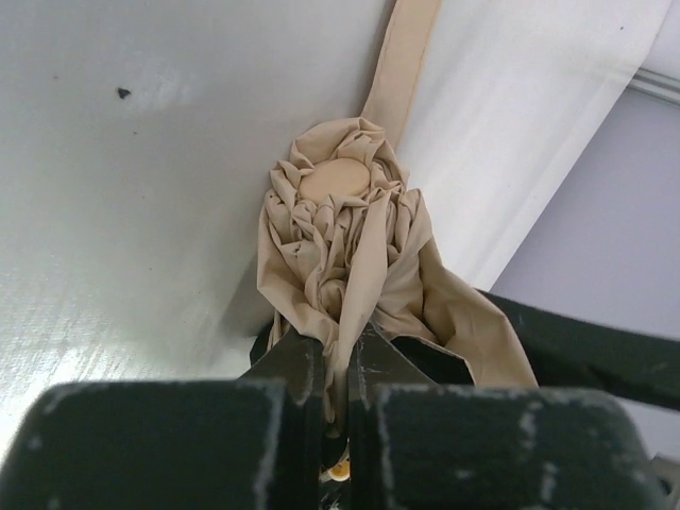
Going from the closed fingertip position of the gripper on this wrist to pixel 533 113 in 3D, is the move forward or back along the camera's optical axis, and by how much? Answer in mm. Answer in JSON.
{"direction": "forward", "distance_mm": 158}

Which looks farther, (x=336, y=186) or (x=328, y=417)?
(x=336, y=186)

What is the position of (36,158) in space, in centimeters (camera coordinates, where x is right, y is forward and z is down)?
(-5.3, 7.1, -1.7)

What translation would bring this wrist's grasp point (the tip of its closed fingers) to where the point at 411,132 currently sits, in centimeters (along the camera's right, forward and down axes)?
(3.1, 2.1, -6.8)

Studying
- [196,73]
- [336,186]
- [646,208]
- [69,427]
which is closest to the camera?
[69,427]

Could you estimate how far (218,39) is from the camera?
85 millimetres

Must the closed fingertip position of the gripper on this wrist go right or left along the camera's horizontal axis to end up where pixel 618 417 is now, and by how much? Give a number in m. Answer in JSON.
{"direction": "right", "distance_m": 0.023}

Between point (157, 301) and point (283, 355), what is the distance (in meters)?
0.044

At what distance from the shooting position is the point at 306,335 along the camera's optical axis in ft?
0.340

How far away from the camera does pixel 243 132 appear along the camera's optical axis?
0.339 feet

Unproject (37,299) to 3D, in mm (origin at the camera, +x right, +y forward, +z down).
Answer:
(-64, 85, 10)

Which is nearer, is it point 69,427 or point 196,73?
point 69,427

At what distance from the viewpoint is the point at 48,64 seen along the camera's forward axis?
2.57 inches

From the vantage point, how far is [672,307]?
68.9cm

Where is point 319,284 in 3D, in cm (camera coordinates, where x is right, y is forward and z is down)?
(-0.7, 11.8, 0.9)

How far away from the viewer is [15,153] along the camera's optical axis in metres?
0.068

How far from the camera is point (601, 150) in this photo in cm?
75.3

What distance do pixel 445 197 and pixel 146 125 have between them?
20.0 centimetres

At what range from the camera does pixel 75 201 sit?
0.263 feet

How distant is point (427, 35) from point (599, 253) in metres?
0.755

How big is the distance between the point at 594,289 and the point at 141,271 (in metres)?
0.818

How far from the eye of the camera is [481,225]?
1.249ft

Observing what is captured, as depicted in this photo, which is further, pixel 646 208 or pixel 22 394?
pixel 646 208

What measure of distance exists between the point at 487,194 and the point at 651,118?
0.618 meters

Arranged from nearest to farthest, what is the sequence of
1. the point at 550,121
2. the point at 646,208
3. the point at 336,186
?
the point at 336,186
the point at 550,121
the point at 646,208

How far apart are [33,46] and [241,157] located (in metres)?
0.050

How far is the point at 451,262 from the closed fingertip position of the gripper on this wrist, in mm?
237
